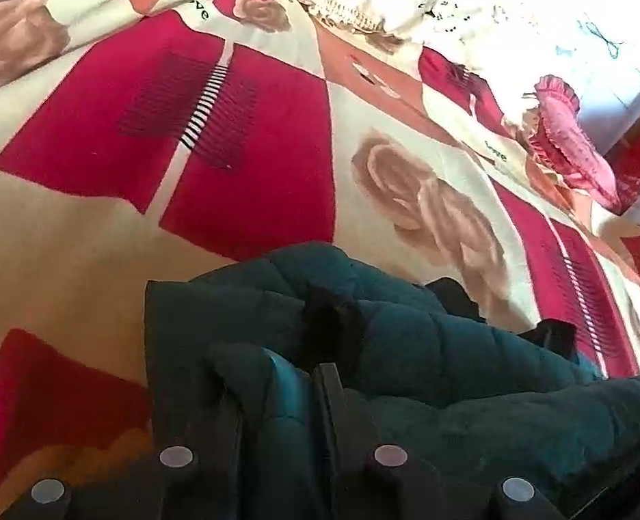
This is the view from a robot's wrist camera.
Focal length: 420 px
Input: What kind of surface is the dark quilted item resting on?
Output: It is resting on a soft fabric cover with red, cream and tan panels and printed roses.
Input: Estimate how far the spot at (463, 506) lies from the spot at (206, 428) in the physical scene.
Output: It's about 6 cm.
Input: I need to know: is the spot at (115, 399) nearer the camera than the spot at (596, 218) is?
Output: Yes
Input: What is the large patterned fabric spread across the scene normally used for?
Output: Covering a bed
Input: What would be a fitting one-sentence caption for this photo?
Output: A gripper reaches over a bundled dark teal quilted item lying on a rose-patterned blanket.
